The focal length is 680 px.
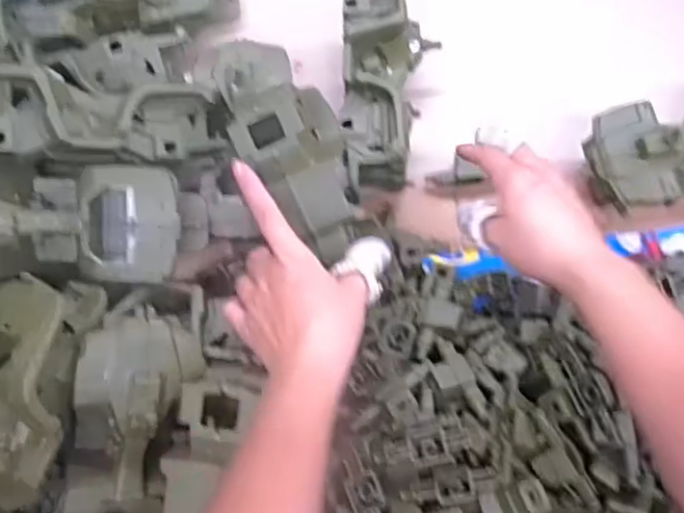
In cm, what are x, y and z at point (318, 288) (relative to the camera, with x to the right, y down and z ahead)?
(-1.4, 1.8, 40.4)

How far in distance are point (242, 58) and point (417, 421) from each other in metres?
0.32

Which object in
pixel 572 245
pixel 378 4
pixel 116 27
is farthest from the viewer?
pixel 116 27

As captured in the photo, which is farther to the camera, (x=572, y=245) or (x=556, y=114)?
(x=556, y=114)

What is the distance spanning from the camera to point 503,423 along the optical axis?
436 millimetres

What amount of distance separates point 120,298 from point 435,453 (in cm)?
23.8

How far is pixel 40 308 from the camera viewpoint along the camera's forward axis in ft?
1.34

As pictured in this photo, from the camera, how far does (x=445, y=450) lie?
423mm

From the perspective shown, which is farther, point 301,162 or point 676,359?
point 301,162

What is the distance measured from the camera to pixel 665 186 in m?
0.50

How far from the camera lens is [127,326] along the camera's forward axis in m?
0.43

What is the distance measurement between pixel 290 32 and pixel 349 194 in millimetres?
195

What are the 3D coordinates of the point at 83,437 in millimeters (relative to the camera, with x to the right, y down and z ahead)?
(-175, 122, 467)

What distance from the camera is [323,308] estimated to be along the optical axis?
15.27 inches

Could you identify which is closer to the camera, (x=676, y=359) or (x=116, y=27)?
(x=676, y=359)

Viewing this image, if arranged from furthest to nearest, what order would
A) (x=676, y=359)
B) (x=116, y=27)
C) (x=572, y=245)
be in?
1. (x=116, y=27)
2. (x=572, y=245)
3. (x=676, y=359)

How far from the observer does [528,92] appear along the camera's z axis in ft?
2.06

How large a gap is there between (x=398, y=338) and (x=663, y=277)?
0.677 ft

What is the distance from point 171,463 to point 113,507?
0.178ft

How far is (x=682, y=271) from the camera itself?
508 mm

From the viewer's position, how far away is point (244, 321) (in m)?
0.44

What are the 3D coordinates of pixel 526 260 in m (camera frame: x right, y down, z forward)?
(0.110, 0.002, 0.404)

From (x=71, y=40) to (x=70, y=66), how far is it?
5.4cm
